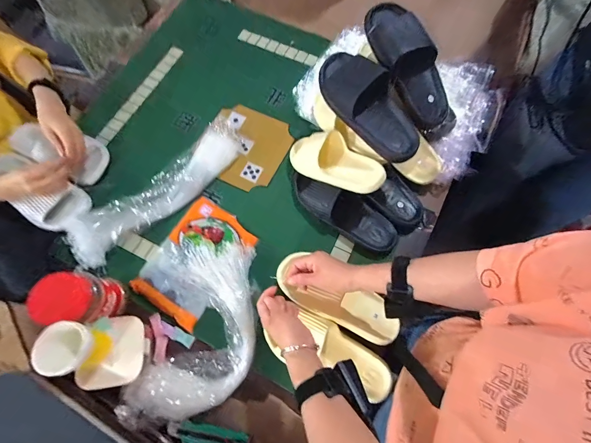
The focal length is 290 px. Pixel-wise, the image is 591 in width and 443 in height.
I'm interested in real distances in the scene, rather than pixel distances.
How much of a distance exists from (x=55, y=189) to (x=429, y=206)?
32.28 inches

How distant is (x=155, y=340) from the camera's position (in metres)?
0.56

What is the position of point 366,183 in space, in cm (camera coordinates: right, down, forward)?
(14.1, -7.7, 57.2)

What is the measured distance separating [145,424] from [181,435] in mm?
72

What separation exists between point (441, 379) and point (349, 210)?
35.6cm

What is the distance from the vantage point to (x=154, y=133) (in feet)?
2.43

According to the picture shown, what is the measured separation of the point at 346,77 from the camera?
0.57 meters

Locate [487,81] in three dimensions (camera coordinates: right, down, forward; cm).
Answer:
(48.4, -35.3, 72.1)

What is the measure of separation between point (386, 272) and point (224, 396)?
349 mm

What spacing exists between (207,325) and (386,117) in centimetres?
54.7

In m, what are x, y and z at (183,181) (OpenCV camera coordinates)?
(-0.257, -0.092, 0.657)

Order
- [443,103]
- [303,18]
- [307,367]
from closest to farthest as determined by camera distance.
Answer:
[307,367], [443,103], [303,18]

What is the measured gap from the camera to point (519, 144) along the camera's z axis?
2.275 feet

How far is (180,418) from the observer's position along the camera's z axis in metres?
0.50

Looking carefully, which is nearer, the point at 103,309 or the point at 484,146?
the point at 103,309

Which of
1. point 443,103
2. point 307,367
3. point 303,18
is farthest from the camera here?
point 303,18

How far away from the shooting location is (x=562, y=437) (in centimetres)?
19.0

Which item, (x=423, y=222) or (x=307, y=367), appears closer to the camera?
(x=307, y=367)

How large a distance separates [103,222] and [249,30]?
674 mm

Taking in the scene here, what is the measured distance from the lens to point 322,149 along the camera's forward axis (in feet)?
2.07

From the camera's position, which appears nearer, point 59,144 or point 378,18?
point 378,18

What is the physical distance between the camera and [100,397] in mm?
473

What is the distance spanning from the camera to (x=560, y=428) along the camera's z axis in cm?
19.4
